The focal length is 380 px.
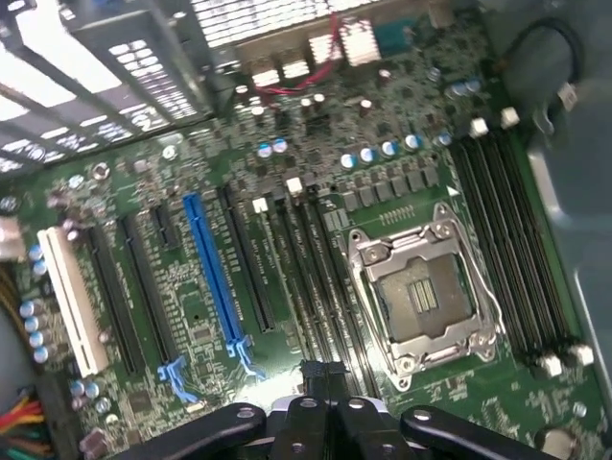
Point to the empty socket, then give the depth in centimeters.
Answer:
[421,298], 23.0 centimeters

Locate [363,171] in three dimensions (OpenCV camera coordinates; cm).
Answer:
(3.5, -3.6, 23.3)

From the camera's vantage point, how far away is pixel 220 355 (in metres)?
0.227

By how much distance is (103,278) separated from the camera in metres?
0.217

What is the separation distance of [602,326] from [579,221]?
0.064 meters

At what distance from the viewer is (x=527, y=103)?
0.745 ft

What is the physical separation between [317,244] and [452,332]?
0.322 feet

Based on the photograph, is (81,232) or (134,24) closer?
(134,24)

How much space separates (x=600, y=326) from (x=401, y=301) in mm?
120

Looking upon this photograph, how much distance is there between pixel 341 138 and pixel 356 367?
0.140 meters

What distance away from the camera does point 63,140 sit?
0.201m

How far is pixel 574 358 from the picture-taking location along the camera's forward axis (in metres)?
0.218

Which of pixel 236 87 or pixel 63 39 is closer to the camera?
pixel 63 39

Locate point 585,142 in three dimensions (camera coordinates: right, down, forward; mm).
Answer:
(147, -46, 197)

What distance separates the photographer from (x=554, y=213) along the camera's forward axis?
9.21 inches

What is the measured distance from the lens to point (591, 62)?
17.8 centimetres

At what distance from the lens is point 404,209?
234mm
